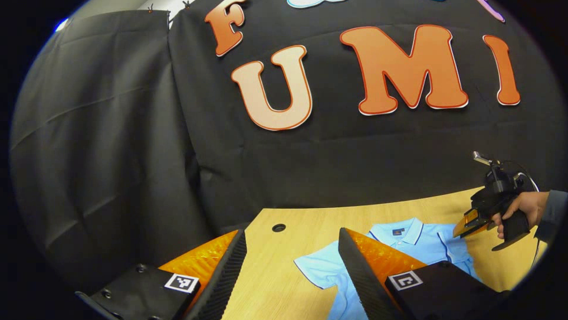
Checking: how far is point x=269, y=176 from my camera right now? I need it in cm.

74.3 centimetres

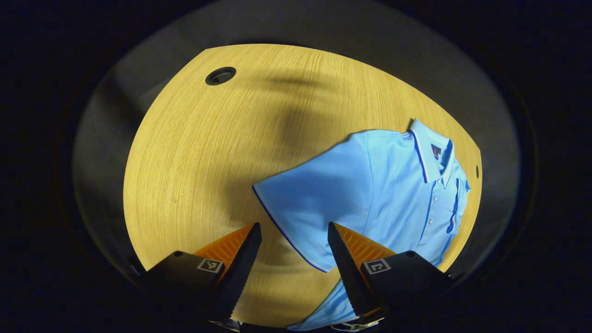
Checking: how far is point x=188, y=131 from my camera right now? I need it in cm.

16.9 centimetres

